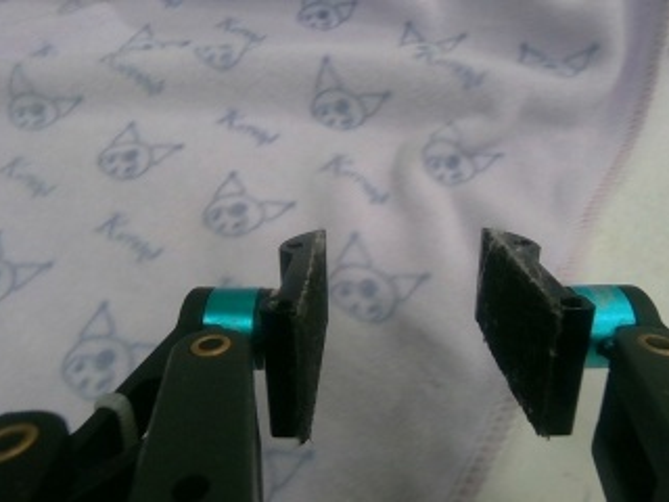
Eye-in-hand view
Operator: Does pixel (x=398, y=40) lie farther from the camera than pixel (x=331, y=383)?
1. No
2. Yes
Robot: 2. Yes
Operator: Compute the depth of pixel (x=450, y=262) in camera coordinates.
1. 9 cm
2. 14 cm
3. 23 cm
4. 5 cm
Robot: 2. 14 cm
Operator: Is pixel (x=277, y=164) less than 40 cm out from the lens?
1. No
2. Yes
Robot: 2. Yes
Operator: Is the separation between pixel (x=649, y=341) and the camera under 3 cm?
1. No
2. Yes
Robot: 1. No
